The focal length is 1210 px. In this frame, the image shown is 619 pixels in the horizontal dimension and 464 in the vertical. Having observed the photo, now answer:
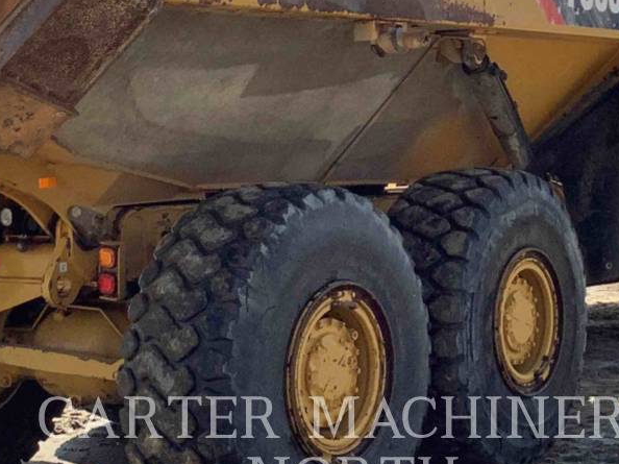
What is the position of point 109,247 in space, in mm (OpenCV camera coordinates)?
(-649, 49, 3948)

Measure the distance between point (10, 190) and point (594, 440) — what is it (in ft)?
9.05

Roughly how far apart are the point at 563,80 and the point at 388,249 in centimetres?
193

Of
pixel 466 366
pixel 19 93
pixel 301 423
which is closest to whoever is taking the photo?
pixel 19 93

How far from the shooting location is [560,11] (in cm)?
488

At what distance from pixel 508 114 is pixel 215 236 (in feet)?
6.21

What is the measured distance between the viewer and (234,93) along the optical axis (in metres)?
3.84

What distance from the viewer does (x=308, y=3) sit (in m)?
3.59

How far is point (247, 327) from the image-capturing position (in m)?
3.40

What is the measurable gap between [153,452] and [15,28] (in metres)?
1.22

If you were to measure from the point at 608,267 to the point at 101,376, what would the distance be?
307 centimetres

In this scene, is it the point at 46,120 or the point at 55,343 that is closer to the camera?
the point at 46,120

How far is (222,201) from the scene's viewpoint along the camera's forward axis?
144 inches

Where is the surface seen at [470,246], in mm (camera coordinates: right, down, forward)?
(577, 51, 4329)

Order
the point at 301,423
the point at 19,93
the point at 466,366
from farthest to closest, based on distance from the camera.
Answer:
the point at 466,366, the point at 301,423, the point at 19,93

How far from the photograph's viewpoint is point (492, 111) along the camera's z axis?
4939mm

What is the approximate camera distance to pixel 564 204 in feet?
17.7

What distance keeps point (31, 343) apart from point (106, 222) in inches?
21.8

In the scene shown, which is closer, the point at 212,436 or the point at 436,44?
the point at 212,436

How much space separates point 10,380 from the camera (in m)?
4.34

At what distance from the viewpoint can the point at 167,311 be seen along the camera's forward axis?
3430 mm

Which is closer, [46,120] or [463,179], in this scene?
[46,120]

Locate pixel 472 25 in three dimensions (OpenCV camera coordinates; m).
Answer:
(0.59, -0.74, 4.29)
